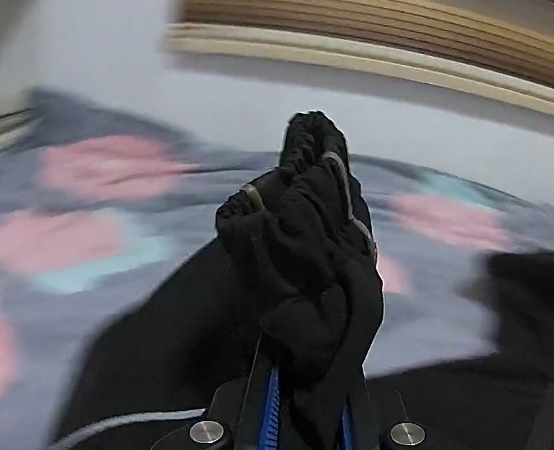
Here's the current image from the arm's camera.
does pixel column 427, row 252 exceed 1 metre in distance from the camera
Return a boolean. false
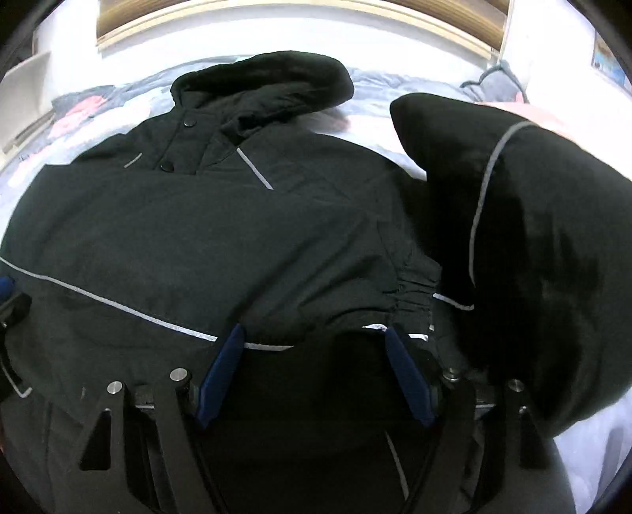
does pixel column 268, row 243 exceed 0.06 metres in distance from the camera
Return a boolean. true
